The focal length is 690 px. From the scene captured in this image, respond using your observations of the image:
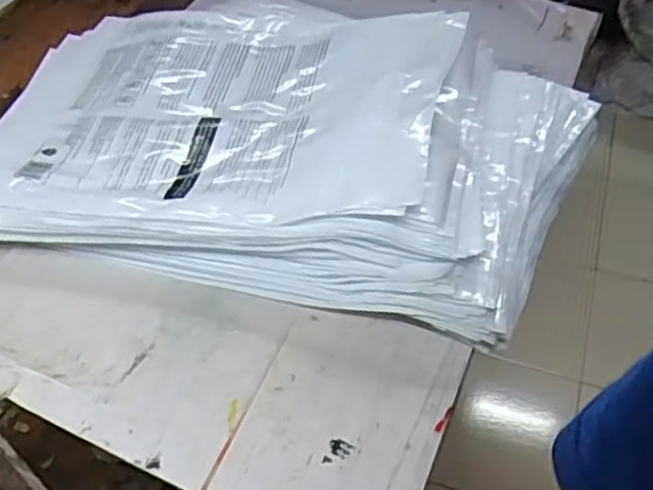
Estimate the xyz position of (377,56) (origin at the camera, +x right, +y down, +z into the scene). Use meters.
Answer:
(0.048, -0.180, 0.669)

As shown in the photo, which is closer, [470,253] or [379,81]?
[470,253]

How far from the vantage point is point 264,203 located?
22.67 inches

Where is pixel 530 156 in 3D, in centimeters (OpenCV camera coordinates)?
(18.2, -8.0, 64.8)

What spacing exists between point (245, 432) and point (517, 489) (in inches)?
36.59

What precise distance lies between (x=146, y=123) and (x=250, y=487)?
36.7 cm

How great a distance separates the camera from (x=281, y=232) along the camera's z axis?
21.74 inches

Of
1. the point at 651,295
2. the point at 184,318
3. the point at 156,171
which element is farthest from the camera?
the point at 651,295

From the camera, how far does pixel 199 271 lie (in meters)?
0.57

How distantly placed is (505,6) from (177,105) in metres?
0.42

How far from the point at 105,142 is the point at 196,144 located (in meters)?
0.09

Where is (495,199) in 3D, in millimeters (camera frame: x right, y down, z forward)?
(141, -39, 603)

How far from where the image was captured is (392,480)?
48.3cm

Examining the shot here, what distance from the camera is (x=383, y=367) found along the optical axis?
0.54 m

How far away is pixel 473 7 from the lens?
0.86 meters

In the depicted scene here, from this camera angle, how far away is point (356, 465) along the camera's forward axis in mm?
489

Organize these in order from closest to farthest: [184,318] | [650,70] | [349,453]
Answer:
[349,453] < [184,318] < [650,70]

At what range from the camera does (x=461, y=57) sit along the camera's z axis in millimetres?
674

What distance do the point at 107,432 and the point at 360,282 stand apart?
220mm

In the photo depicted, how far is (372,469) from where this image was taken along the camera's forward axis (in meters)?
0.49

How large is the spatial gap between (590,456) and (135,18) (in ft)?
2.34

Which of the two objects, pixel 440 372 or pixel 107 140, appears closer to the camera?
pixel 440 372

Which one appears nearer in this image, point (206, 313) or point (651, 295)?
point (206, 313)
